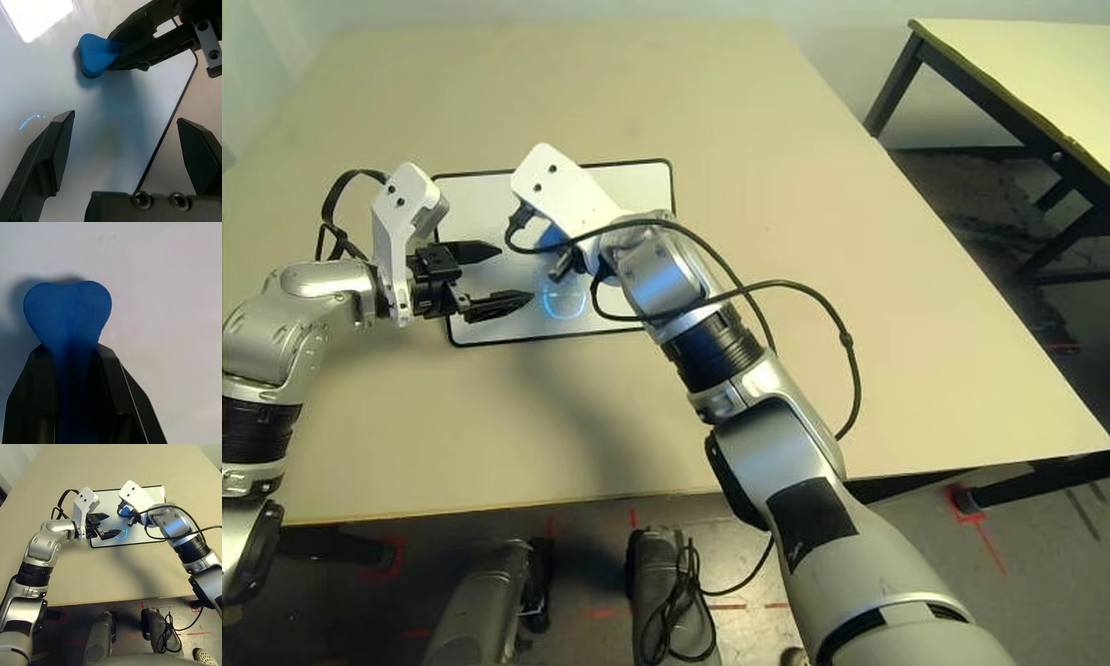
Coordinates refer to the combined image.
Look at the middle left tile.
What's the range from the camera to the point at column 96, row 308 in cm? Number only. -> 12.6
Report the depth value at the blue eraser at column 67, row 316. (Unit: cm) Number only. -> 12.2
In this picture, how far from the camera is the point at column 32, row 375 in cm? Number only. -> 9.6
Is the point at column 131, row 426 out past 7 centimeters from the camera? -> yes
Say the depth of the point at column 21, row 286. (Unit: cm) Number only. -> 14.5
